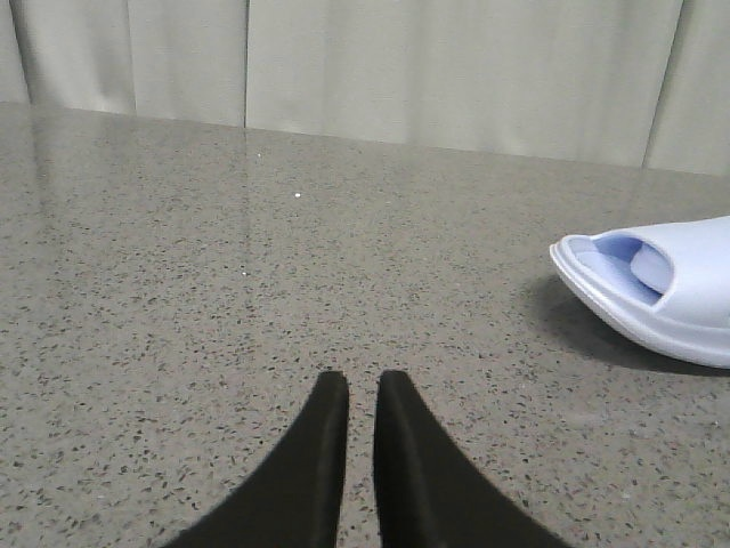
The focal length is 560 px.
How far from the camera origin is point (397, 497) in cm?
8.1

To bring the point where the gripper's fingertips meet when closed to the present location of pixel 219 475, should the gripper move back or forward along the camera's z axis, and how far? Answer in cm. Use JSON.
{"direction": "forward", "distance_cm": 8.1}

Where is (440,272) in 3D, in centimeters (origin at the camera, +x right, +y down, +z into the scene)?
(4.7, 1.3, 35.0)

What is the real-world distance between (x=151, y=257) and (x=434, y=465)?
0.292m

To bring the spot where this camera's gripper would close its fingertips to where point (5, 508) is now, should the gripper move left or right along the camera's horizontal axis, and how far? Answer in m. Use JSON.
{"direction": "left", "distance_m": 0.114}

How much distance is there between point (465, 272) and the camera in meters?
0.353

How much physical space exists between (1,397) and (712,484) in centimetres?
27.4

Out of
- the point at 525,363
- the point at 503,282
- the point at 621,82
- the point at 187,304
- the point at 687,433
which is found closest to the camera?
the point at 687,433

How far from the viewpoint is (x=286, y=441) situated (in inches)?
3.30

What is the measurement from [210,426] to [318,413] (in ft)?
0.467

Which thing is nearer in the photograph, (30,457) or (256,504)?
(256,504)

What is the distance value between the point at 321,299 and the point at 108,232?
154mm

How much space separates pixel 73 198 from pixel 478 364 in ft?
1.015

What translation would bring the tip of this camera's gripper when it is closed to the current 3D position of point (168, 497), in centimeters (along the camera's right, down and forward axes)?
(-6.5, 4.8, 7.2)

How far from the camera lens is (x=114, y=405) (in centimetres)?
22.3

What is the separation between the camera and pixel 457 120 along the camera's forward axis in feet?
2.029

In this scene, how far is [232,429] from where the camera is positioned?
0.217 metres

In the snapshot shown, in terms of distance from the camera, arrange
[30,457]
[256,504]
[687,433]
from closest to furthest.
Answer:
[256,504]
[30,457]
[687,433]

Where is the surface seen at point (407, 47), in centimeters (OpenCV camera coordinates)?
(4.3, -21.1, 58.4)

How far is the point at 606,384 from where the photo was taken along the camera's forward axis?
0.863 ft

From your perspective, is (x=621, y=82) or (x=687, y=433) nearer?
(x=687, y=433)

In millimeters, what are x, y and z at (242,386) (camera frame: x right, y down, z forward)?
(-52, 57, 239)

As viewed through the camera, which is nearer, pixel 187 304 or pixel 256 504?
pixel 256 504

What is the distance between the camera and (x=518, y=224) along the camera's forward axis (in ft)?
1.428

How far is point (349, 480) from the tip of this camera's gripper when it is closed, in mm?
97

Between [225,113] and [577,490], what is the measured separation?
530 mm

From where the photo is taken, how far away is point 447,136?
2.054 ft
